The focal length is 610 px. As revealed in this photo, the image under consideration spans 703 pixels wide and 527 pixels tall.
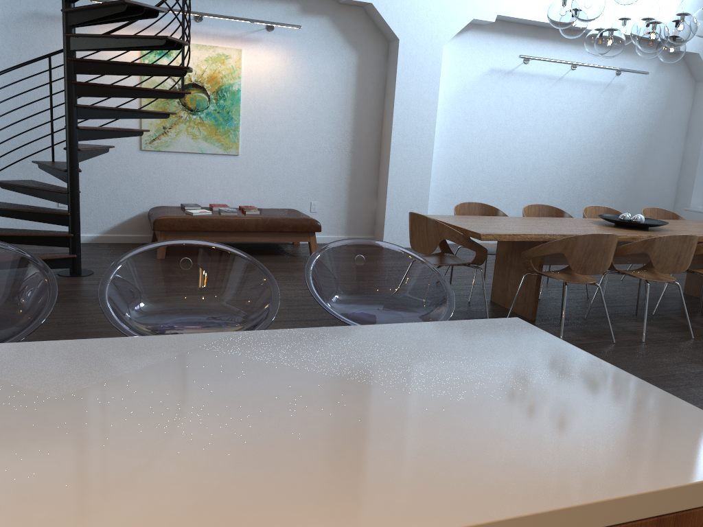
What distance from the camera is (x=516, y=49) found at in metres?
8.21

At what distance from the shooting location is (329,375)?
1.38m

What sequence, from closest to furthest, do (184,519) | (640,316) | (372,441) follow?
(184,519), (372,441), (640,316)

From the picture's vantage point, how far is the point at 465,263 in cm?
479

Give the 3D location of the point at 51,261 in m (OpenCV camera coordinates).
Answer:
(-2.61, -0.01, 5.31)

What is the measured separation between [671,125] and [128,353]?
999 cm

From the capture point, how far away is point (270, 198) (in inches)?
294

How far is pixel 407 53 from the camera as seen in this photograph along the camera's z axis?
7.37m

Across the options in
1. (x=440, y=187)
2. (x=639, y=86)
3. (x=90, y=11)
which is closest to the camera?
(x=90, y=11)

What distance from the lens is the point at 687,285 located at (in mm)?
6351

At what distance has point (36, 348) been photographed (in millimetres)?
1417

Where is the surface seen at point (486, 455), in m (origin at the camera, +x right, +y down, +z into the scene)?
(0.24, 0.34, 1.07)

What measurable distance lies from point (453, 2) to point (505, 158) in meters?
2.23

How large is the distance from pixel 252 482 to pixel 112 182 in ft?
21.3

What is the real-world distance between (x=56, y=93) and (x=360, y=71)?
3446mm

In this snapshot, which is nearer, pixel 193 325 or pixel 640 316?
pixel 193 325

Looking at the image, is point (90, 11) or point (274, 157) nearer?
point (90, 11)

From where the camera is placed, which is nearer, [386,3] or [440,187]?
[386,3]

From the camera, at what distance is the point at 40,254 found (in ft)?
17.4

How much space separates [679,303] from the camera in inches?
234

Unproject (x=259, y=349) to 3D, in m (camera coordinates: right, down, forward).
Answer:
(-0.23, 0.21, 1.51)

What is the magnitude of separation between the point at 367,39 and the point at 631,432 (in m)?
6.99

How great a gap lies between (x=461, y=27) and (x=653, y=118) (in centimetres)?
374
